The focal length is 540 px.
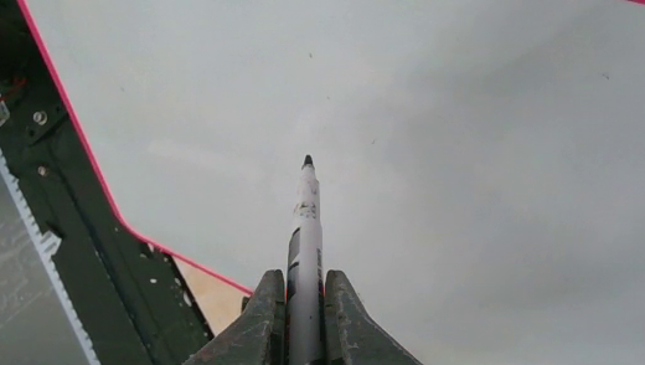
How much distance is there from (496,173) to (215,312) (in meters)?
0.315

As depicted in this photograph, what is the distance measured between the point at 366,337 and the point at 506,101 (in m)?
0.148

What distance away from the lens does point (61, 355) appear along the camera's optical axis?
1.708ft

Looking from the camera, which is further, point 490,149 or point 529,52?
point 490,149

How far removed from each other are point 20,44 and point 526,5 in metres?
0.523

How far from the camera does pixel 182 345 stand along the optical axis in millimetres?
478

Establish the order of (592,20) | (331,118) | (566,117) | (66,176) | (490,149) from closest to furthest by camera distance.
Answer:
(592,20), (566,117), (490,149), (331,118), (66,176)

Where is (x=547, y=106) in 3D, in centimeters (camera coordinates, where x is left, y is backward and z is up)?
(-8.6, -20.4, 2.9)

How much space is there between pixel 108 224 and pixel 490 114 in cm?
41.0

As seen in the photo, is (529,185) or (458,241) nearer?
(529,185)

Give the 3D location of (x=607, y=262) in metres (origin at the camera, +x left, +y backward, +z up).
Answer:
(-0.127, -0.235, -0.036)

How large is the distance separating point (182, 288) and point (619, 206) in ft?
1.232

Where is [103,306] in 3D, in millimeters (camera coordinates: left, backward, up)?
(209, -507, -118)

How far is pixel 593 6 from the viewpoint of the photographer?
0.580 feet

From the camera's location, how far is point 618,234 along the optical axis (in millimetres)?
223

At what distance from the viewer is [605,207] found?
21.9 cm

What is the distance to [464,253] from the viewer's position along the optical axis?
276 millimetres

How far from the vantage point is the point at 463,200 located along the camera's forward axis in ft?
0.840

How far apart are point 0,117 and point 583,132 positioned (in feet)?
1.897

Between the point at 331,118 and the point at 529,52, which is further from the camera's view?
the point at 331,118

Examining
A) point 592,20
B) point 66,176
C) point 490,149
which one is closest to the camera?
point 592,20

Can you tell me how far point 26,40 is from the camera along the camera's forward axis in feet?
1.803

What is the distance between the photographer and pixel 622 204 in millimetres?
215
